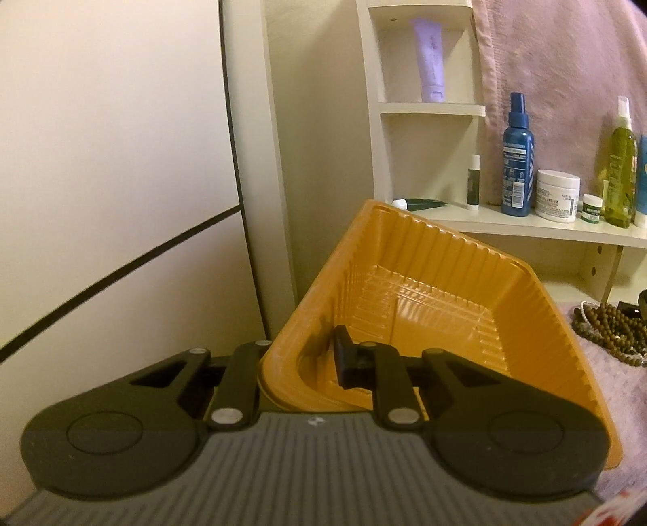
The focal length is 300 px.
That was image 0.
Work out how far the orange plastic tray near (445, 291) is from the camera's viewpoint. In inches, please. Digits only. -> 12.3
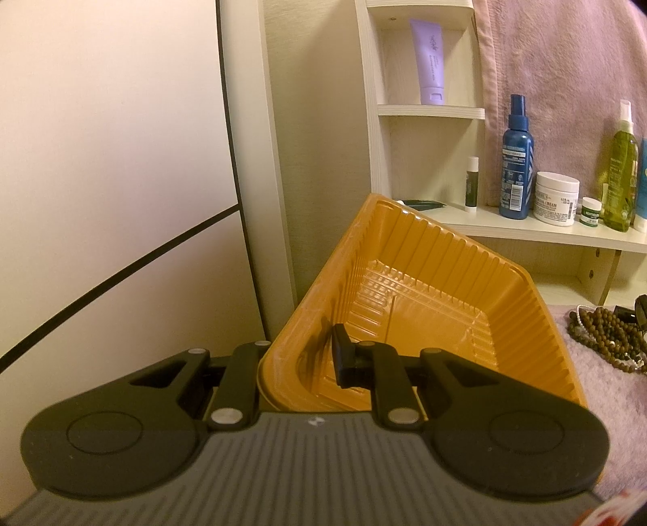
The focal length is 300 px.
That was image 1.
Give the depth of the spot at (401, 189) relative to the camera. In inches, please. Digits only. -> 16.2
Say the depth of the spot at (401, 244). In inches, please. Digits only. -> 12.3
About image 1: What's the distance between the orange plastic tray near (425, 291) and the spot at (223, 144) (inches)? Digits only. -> 13.0
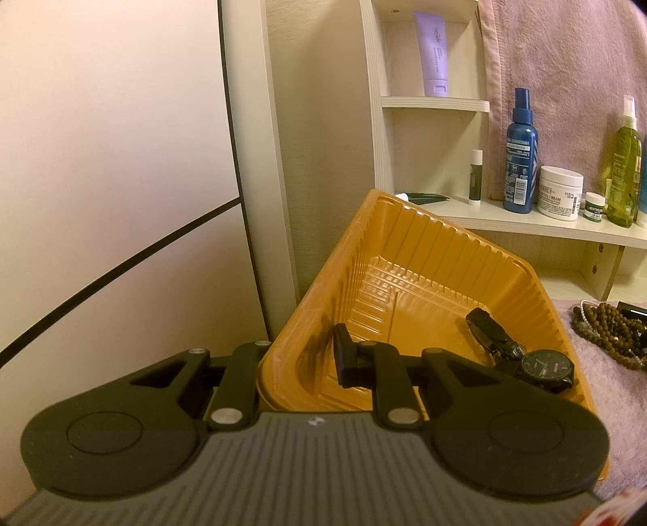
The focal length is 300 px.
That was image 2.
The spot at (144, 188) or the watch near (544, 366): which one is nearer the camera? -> watch near (544, 366)
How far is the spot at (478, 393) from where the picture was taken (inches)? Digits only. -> 2.5
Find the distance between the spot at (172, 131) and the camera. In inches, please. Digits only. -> 12.0
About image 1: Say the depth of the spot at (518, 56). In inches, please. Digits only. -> 10.2
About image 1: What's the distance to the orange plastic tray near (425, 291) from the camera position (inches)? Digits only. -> 11.9
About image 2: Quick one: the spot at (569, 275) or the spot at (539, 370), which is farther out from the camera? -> spot at (569, 275)
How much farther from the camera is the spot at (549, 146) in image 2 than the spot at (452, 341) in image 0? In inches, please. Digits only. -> 1.6
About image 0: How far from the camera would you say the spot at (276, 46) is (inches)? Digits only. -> 14.6
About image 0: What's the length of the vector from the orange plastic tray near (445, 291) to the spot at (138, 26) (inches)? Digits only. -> 18.1
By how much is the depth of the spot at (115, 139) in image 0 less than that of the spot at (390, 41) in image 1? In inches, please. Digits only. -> 3.0
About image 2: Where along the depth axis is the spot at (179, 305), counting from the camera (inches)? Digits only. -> 13.8
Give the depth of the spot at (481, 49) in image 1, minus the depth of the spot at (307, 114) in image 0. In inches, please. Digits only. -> -5.5
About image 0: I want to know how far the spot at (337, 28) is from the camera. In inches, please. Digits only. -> 13.4
